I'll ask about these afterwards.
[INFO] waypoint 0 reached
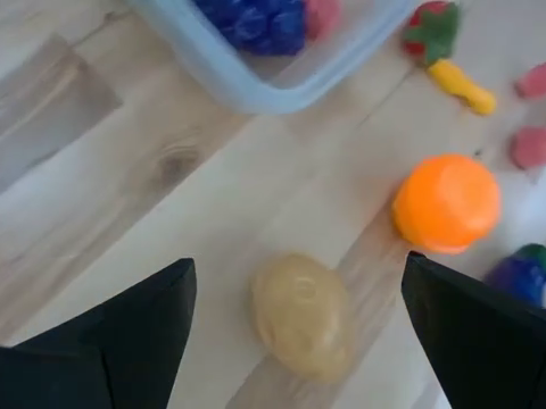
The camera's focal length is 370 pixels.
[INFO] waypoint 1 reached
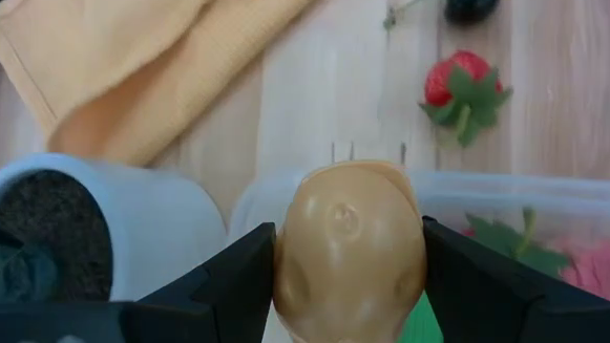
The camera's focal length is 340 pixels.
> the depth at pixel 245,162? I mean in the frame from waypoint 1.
~19.5 centimetres.
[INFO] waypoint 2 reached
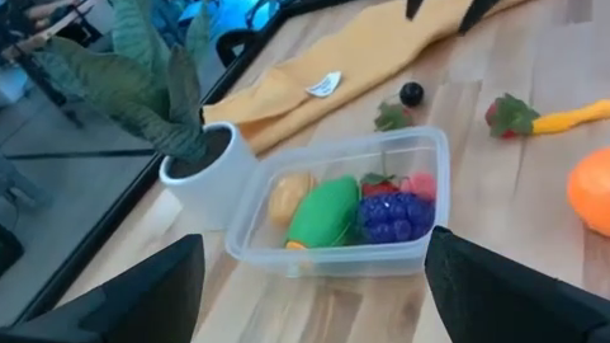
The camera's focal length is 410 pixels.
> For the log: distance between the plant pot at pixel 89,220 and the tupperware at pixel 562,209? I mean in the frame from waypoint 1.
~19.8 centimetres.
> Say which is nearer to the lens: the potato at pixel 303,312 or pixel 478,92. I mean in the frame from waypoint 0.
The potato at pixel 303,312.
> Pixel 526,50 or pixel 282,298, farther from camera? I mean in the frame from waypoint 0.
Pixel 526,50.
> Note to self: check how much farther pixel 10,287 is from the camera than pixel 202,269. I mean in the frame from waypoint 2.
~209.9 centimetres.
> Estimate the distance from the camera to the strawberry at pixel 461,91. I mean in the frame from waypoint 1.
~14.0 centimetres.
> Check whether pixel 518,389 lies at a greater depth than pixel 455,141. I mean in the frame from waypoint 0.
No.
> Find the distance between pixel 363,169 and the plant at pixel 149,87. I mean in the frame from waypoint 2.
~19.6 centimetres.
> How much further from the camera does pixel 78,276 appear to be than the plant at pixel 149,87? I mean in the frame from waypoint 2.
~14.1 centimetres.
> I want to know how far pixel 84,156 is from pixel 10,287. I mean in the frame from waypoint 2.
~125.6 centimetres.
